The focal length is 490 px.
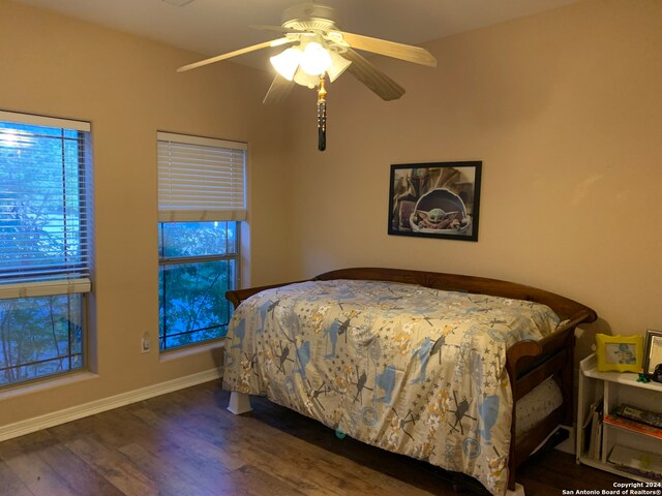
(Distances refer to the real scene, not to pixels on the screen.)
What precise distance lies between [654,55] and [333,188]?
226cm

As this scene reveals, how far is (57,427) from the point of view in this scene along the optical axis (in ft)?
9.70

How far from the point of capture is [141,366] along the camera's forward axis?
3.43m

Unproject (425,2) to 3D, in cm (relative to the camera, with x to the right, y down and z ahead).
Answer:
(52, -136, 269)

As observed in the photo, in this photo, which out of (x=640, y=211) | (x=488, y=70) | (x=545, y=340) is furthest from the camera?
(x=488, y=70)

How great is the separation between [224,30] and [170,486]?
268 cm

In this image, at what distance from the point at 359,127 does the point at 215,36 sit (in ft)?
3.96

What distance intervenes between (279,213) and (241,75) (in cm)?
117

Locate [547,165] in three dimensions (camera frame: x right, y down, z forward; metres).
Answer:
(1.27, -0.48, 2.86)

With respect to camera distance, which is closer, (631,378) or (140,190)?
(631,378)

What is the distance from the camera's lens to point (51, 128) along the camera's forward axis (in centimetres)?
299

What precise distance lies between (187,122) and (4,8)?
4.00 feet

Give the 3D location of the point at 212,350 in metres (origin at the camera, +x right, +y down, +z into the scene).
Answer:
(-0.94, 0.82, 3.87)

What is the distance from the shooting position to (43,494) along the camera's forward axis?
2258 mm

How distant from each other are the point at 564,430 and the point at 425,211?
1.57 metres

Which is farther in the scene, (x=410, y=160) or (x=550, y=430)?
(x=410, y=160)

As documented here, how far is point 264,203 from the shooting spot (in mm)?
4141

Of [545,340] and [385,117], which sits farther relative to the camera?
[385,117]

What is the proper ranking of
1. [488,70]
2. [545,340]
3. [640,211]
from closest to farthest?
[545,340] < [640,211] < [488,70]

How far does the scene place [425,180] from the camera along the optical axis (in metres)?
3.37

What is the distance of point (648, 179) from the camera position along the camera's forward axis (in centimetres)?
253

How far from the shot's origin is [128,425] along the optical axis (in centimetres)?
299

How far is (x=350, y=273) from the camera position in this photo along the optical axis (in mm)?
3791
